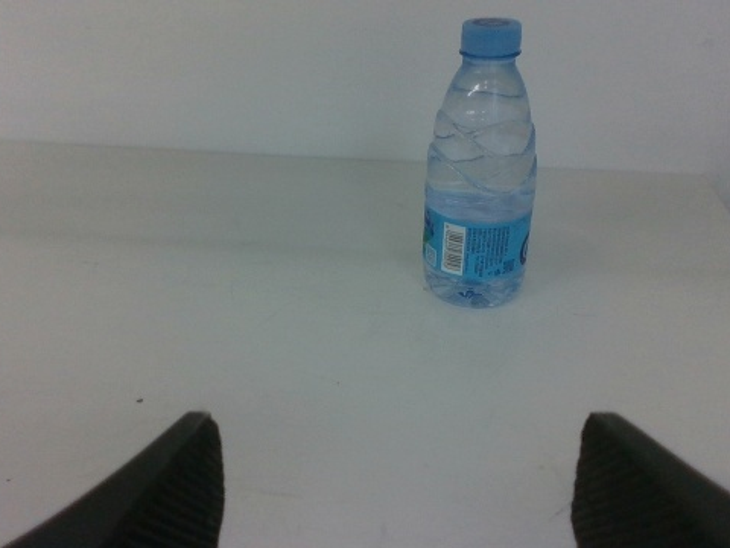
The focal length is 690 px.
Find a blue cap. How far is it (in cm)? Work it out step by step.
Position in the image: (490, 32)
Edge pixels: (463, 38), (520, 38)
Apparent size = 520 - 463 = 57 px
Real size ≈ 2.9 cm
Depth = focal length · real size / apparent size = 690 · 2.9 / 57 = 35.1 cm
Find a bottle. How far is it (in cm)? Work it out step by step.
Position in the image: (479, 187)
Edge pixels: (427, 158), (535, 166)
Apparent size = √((535 - 427)² + (166 - 158)²) = 108 px
Real size ≈ 6.0 cm
Depth = focal length · real size / apparent size = 690 · 6.0 / 108 = 38.3 cm
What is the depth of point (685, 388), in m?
0.36
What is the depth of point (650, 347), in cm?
39.1
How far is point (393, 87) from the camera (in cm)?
61.2
